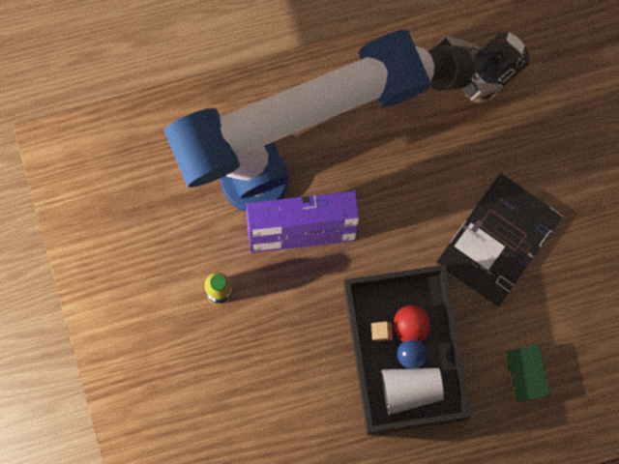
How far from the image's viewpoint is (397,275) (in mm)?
4963

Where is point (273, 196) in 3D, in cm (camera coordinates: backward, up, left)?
(-502.7, 6.9, 7.1)

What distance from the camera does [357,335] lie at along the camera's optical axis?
4.943m

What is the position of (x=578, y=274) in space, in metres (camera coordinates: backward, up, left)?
(-5.044, -0.083, -0.532)

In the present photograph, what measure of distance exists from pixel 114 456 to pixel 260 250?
0.494m

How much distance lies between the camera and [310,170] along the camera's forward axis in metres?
5.072

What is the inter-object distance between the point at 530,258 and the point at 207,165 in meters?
0.832

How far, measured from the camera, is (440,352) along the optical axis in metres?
5.012

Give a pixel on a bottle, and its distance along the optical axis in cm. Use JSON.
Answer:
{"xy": [218, 288], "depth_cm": 489.8}

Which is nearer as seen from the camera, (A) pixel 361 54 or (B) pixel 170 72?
(A) pixel 361 54

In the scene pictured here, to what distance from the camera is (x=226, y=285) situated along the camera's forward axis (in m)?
4.923

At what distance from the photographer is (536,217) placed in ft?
16.568

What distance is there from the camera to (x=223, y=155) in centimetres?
451.4

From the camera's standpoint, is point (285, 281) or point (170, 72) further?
point (170, 72)

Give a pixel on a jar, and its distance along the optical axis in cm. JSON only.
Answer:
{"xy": [499, 62], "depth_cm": 488.8}

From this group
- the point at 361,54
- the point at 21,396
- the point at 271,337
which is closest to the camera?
the point at 361,54

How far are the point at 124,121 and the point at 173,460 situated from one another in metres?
0.683

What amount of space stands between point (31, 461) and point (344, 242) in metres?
1.106

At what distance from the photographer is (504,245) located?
504.0 centimetres
